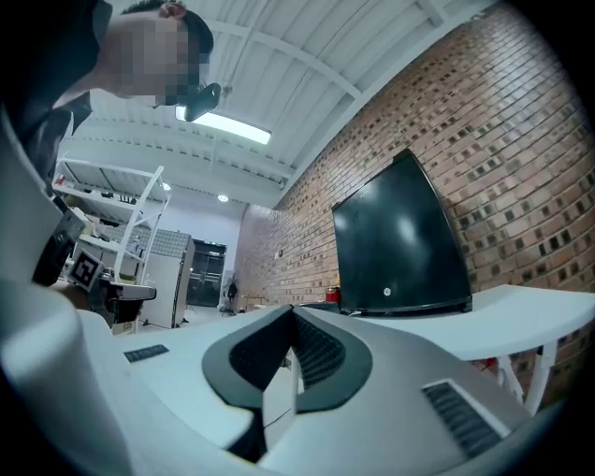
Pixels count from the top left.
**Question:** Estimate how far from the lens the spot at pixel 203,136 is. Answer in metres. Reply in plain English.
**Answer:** 1.61 m from the camera.

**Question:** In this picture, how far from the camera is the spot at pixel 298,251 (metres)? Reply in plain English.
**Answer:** Somewhere near 1.57 m.

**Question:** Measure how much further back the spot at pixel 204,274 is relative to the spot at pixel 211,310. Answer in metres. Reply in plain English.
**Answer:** Close to 0.69 m.

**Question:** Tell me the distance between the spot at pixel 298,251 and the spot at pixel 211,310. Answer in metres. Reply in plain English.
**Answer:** They're about 4.68 m apart.

